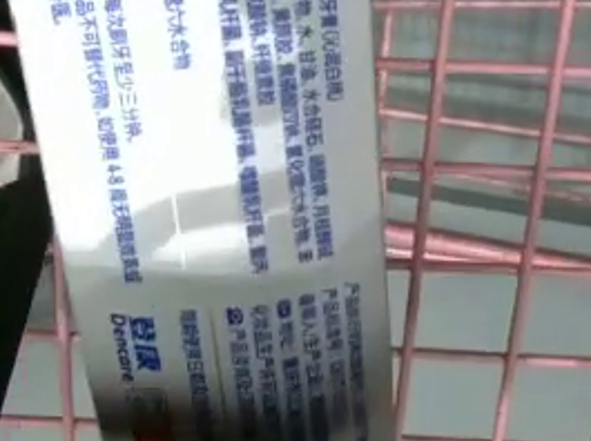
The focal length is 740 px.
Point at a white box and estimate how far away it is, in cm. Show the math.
Location: (210, 159)
Endpoints: (54, 224), (383, 200)
Span in pixels = √((383 − 54)² + (224 − 200)²) = 330 px
Physical span ≈ 4.0 cm
Depth = focal length × physical span ÷ span in pixels = 740 × 4.0 ÷ 330 = 9.0 cm
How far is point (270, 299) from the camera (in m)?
0.091
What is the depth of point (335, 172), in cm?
8.8
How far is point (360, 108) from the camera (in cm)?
8.7
